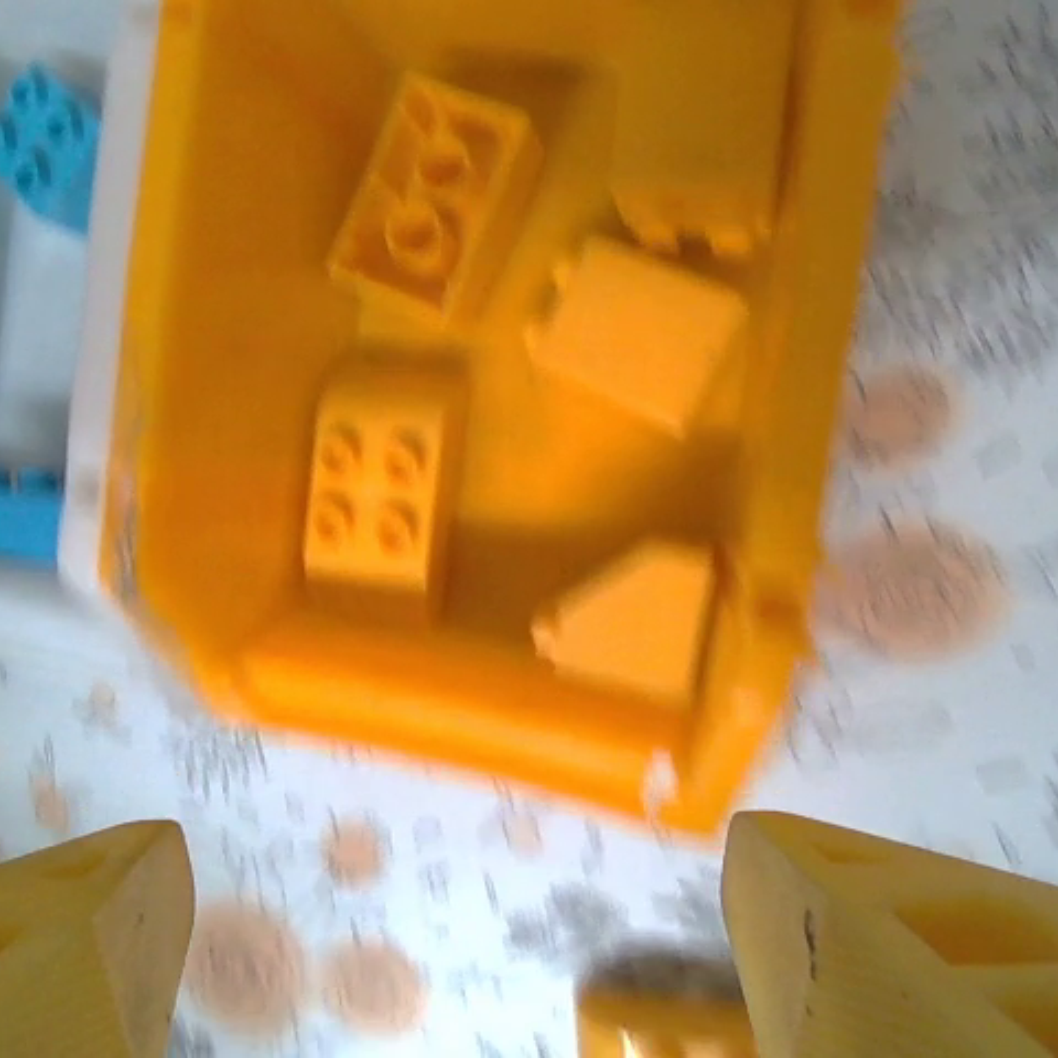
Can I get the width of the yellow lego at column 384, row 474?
around 3.5 centimetres

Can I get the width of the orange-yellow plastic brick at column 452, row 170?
around 3.7 centimetres

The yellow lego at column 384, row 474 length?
around 6.1 centimetres

